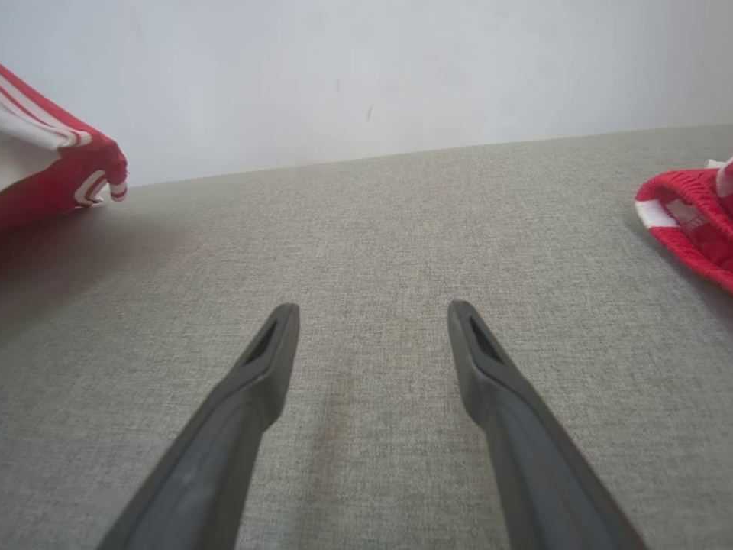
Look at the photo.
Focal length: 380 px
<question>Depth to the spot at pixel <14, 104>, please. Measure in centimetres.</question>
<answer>16.5 cm.</answer>
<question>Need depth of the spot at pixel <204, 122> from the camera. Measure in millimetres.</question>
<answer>505 mm.</answer>
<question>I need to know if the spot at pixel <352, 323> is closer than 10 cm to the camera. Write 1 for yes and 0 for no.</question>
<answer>0</answer>
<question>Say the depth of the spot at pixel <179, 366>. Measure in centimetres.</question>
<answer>16.8 cm.</answer>
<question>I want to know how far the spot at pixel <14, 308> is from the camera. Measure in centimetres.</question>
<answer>22.9 cm.</answer>
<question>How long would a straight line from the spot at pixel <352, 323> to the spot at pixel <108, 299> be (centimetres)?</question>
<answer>14.8 cm.</answer>
